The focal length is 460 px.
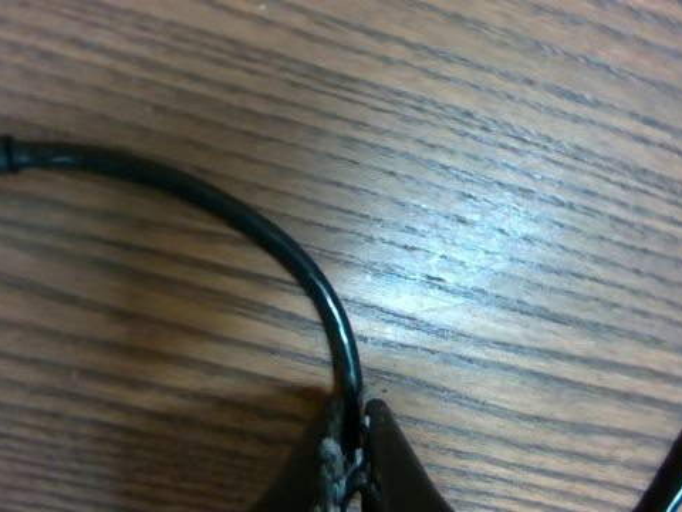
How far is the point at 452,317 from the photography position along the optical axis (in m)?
0.102

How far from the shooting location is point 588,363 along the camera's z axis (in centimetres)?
10.5

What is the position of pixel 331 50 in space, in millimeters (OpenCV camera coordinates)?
(-2, -44, 99)

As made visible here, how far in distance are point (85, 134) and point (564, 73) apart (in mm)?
105

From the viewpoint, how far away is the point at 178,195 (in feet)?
0.313

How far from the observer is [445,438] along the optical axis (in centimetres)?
10.2

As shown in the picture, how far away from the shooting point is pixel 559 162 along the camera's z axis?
0.103 metres

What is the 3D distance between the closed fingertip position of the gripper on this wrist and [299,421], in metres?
0.013

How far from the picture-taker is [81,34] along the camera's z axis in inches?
3.72

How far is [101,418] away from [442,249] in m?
0.079

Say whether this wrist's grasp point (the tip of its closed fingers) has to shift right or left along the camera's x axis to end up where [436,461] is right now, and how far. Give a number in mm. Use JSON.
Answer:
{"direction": "right", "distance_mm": 18}

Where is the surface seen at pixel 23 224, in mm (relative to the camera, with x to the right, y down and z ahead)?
(-63, -6, 94)

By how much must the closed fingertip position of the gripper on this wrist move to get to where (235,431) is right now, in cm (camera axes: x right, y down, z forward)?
(-2.5, 0.3, 0.3)

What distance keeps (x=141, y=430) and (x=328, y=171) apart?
66 millimetres

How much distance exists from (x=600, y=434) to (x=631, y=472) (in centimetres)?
1.3

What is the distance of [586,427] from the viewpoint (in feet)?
0.345

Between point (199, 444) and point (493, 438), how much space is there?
6.5cm

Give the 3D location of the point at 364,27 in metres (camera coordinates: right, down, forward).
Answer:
(0.005, -0.049, 0.099)

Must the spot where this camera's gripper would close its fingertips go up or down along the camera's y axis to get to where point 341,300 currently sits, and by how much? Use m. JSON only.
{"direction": "up", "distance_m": 0.024}

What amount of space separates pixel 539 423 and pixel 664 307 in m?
0.041

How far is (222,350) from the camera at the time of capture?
0.097 m

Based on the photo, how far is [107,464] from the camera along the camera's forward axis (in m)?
0.096
